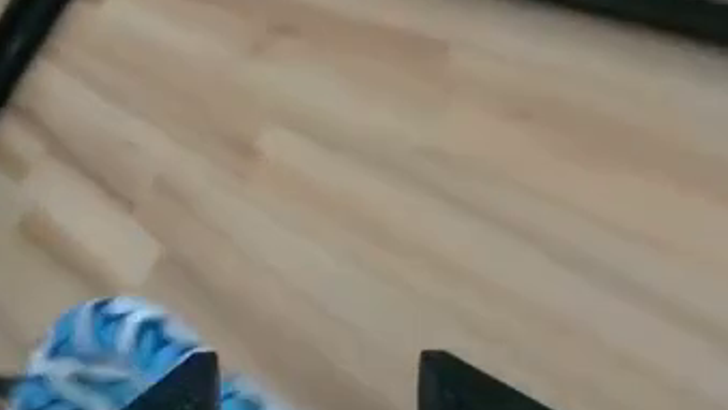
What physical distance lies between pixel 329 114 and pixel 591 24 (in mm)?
166

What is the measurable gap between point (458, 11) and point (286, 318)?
22.4cm

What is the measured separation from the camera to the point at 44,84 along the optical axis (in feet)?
2.153

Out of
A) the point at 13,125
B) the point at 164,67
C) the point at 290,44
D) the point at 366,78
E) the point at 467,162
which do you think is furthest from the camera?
the point at 13,125

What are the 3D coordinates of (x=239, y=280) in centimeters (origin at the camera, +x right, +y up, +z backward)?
(-8.4, -5.0, -46.1)

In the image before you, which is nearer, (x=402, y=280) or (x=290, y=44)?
(x=402, y=280)

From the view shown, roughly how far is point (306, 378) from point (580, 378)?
0.501 feet

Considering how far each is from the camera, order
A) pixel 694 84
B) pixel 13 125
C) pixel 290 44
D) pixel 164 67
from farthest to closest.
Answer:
1. pixel 13 125
2. pixel 164 67
3. pixel 290 44
4. pixel 694 84

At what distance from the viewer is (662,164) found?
0.373m

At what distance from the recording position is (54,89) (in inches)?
25.47

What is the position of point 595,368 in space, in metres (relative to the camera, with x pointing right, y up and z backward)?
(0.109, -0.078, -0.347)

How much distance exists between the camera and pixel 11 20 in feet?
2.297

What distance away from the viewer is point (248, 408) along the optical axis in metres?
0.189

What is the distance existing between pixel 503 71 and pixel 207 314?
242mm

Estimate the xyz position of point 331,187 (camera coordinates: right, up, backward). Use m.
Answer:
(-0.022, 0.011, -0.457)

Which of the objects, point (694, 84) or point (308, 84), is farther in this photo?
point (308, 84)

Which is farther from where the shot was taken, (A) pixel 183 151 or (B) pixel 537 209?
(A) pixel 183 151

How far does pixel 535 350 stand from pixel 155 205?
0.996 feet

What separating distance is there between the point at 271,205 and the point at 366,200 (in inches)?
2.81

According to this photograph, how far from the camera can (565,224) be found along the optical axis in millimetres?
382

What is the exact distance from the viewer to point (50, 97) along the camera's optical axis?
25.29 inches

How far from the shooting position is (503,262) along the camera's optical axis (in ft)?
1.272

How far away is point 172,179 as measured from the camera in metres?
0.526
